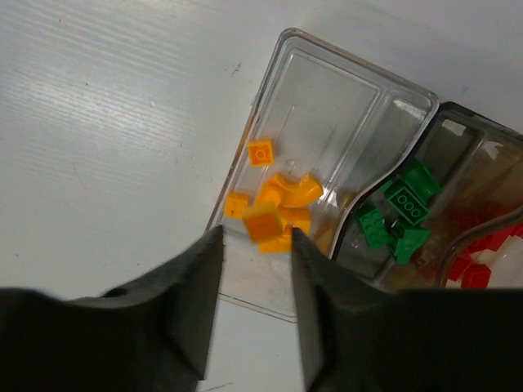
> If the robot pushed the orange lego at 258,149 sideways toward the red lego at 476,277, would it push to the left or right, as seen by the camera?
right
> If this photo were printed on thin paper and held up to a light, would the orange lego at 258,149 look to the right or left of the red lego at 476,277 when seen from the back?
right
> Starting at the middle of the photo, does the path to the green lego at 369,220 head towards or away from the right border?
towards
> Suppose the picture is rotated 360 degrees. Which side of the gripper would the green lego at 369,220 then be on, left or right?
right
